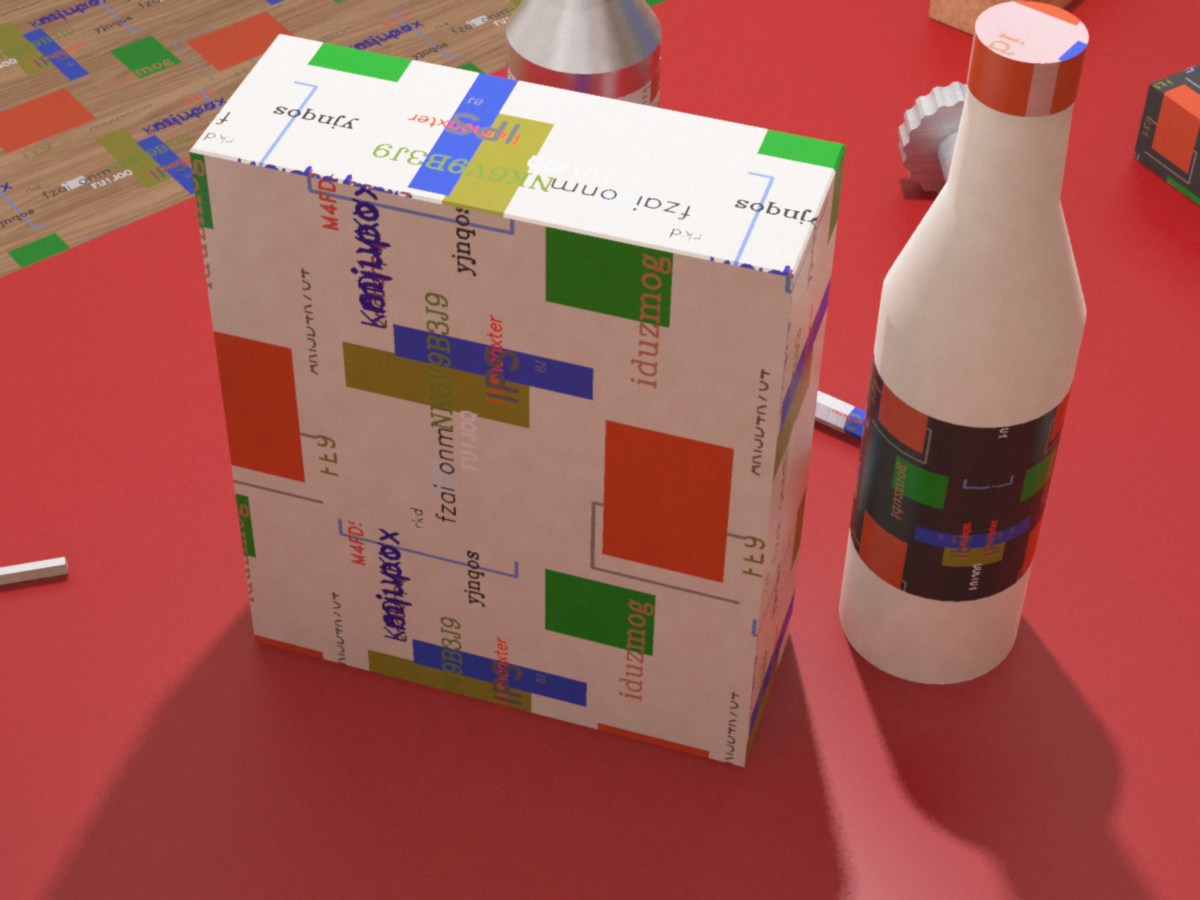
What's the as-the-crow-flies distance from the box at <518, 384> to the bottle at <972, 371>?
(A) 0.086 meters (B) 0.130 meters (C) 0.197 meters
(B) 0.130 meters
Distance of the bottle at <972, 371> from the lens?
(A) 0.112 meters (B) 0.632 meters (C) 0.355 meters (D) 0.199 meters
(B) 0.632 meters
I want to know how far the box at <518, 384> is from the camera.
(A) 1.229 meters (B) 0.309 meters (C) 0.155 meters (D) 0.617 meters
(D) 0.617 meters
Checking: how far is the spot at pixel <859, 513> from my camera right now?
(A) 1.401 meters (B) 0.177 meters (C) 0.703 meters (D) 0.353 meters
(C) 0.703 meters
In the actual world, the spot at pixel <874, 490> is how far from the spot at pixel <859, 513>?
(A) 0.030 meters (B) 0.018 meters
(B) 0.018 meters
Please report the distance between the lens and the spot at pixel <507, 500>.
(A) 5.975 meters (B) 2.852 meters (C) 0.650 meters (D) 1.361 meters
(C) 0.650 meters
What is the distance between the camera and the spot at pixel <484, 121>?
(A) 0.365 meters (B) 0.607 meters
(B) 0.607 meters
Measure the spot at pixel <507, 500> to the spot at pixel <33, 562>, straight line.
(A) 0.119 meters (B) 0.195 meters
(B) 0.195 meters
